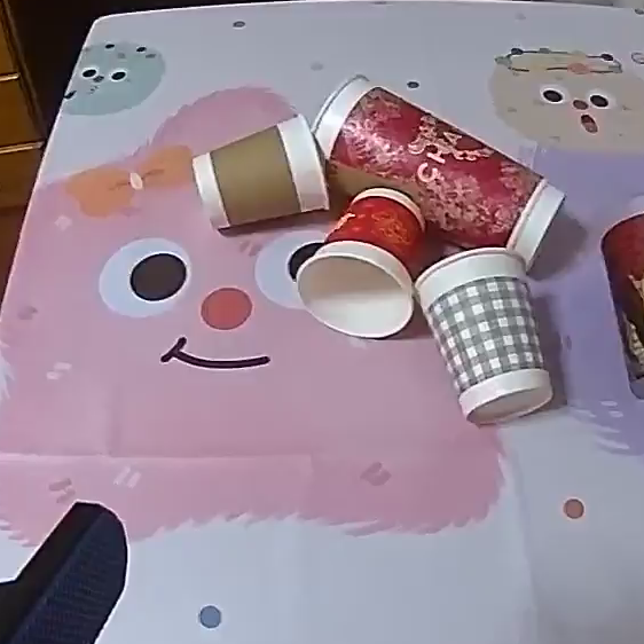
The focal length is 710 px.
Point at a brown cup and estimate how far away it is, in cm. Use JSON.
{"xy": [264, 174], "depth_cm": 47.2}
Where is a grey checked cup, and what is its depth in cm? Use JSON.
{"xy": [487, 329], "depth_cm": 40.1}
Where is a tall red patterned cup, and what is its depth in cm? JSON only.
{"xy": [439, 169], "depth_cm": 46.5}
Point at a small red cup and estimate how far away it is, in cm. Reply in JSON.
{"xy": [367, 266], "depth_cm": 42.2}
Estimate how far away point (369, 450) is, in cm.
41.6
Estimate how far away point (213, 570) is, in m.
0.36
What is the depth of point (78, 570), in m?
0.09
